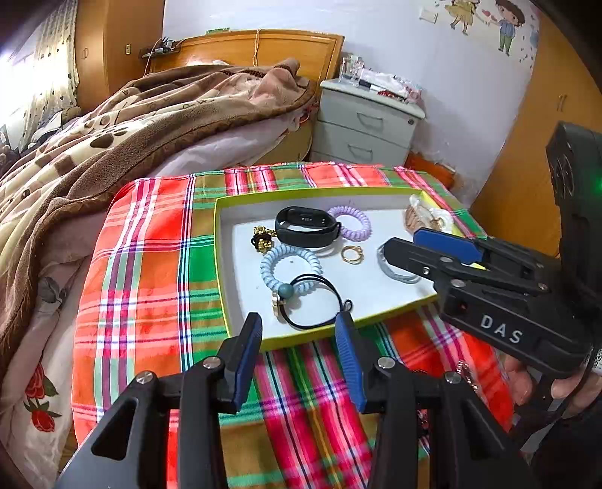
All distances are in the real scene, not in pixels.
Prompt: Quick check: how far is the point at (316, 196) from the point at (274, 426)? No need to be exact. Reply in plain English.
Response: The distance is about 23 centimeters.

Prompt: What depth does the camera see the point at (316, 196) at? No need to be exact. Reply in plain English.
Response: Roughly 25 centimeters from the viewpoint.

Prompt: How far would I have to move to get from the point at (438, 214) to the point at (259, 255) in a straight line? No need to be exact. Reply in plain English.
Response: Estimated: 22 centimeters.

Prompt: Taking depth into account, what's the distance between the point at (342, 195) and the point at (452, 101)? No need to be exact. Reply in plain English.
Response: It comes to 123 centimeters.

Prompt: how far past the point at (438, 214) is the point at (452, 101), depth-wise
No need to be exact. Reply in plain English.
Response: The point at (452, 101) is 57 centimeters farther back.

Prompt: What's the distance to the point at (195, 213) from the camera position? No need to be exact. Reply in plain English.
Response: 24 centimeters.

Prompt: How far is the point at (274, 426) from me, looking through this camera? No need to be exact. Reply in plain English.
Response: I'd say 13 centimeters.

